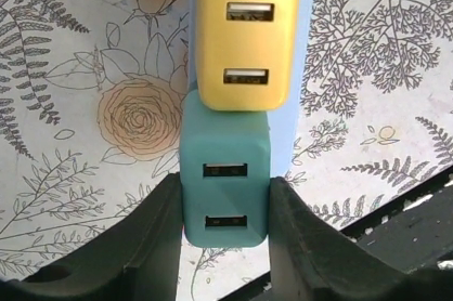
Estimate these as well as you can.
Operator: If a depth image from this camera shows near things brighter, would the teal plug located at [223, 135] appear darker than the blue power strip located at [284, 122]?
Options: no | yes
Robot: no
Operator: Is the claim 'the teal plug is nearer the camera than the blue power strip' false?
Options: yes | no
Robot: no
